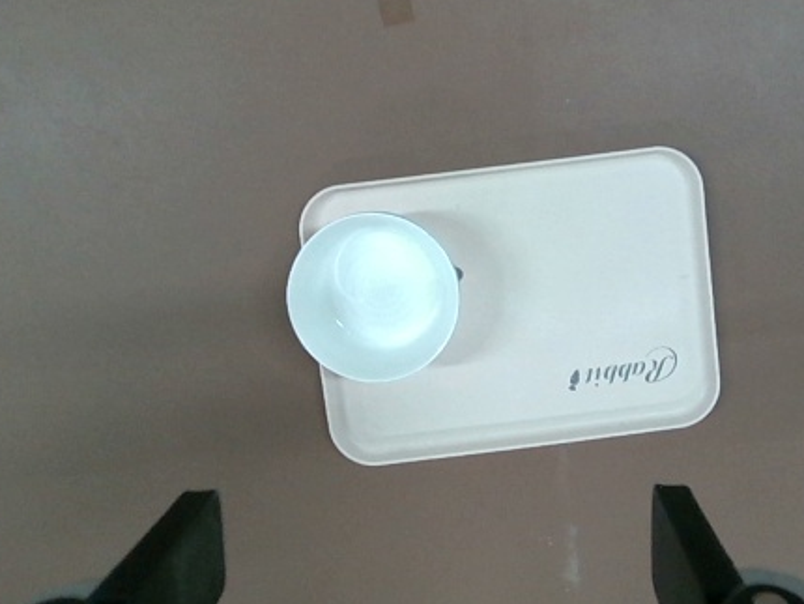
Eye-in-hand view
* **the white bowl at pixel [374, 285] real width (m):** 0.119
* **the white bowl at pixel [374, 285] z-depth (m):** 0.543
